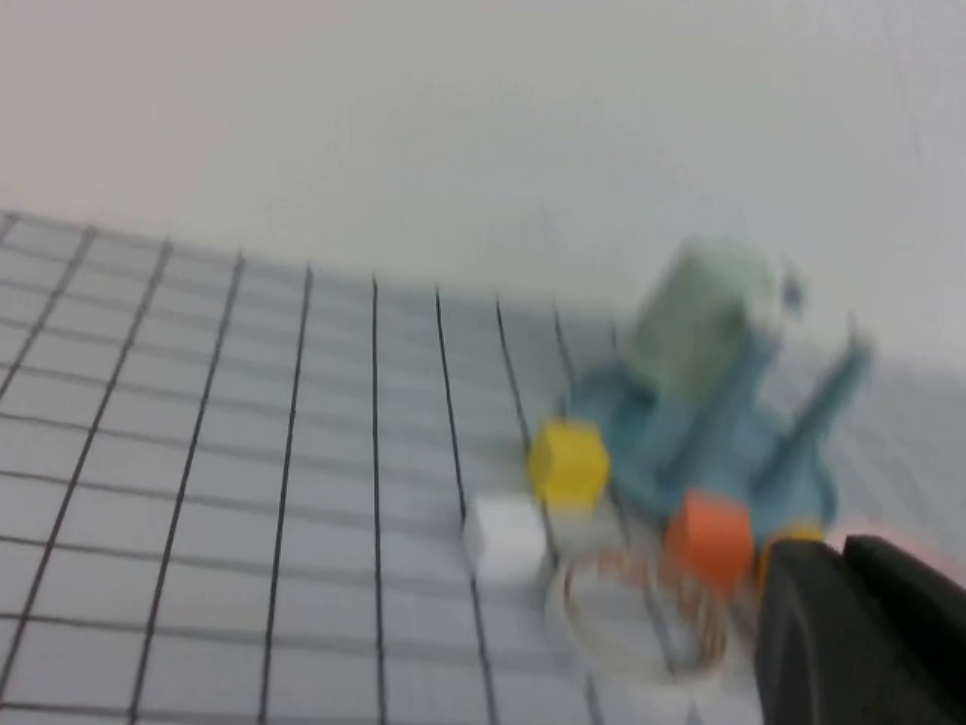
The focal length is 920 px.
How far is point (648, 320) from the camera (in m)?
0.564
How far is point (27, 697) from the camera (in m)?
0.339
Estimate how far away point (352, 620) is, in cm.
41.9
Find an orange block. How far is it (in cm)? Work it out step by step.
Pixel: (710, 539)
Opposite edges: (672, 518), (752, 558)
Size in the image = √((752 − 672)² + (558 − 518)²) = 89 px
Physical size ≈ 4.7 cm
Distance from the camera = focal length × physical size / size in the image = 920 × 4.7 / 89 = 48.6 cm
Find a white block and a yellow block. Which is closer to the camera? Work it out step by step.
White block: pixel (504, 536), depth ≈ 46.2 cm
Yellow block: pixel (568, 464), depth ≈ 51.4 cm
Compare the depths: 46.2 < 51.4
Closer: white block
